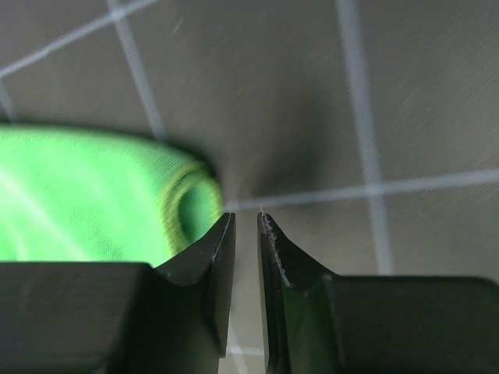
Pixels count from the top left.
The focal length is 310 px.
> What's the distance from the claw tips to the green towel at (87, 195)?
3.8 inches.
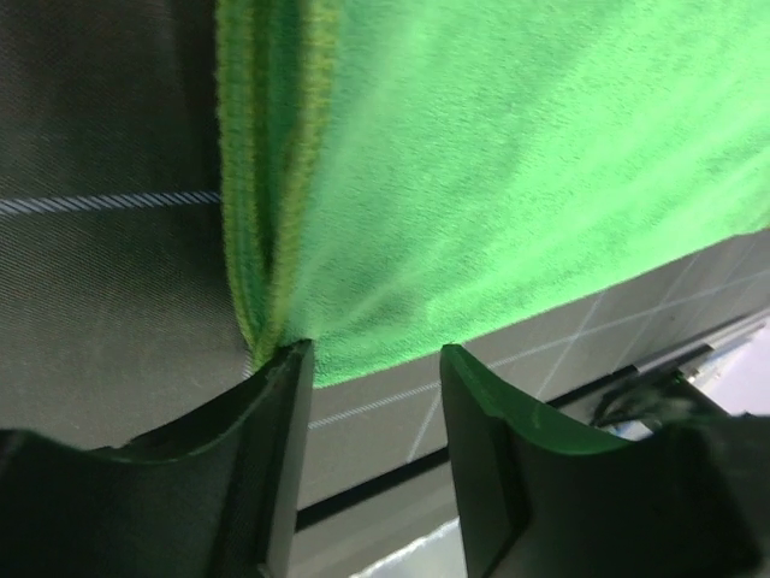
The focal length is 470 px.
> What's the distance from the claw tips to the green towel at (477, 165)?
2.5 inches.
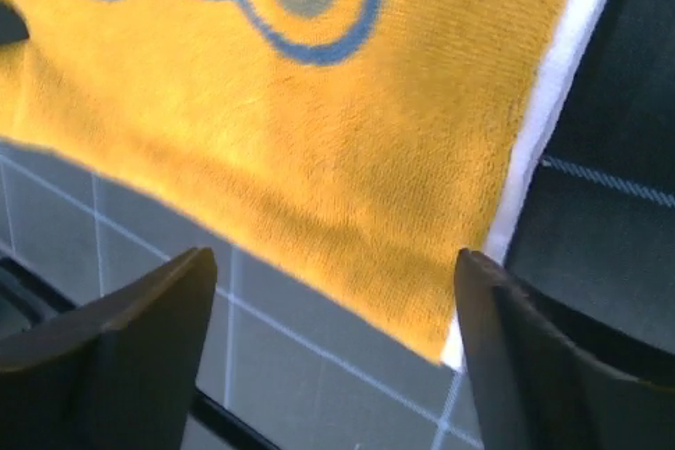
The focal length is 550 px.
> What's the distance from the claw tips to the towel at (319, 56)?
2.5 inches.
